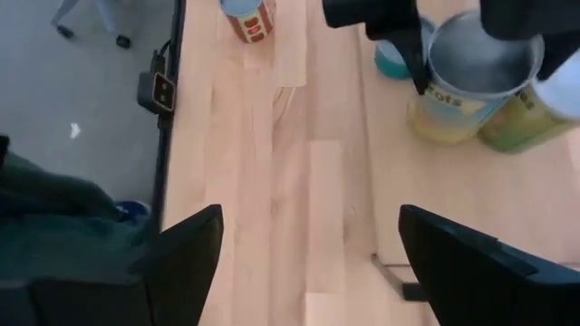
The range from the camera to the point at (218,180) is 39.7 cm.
Between the point at (328,277) and the point at (149,31), the object deeper in the scene is the point at (149,31).
The scene depth at the point at (341,42) is 41.3 cm.
The point at (433,216) lies at roughly 9.3 cm from the camera.
Comparing the point at (202,303) and the point at (319,139), the more distant object is the point at (319,139).
The direct distance between the point at (202,303) and the point at (341,42) works out to 40.2 cm.
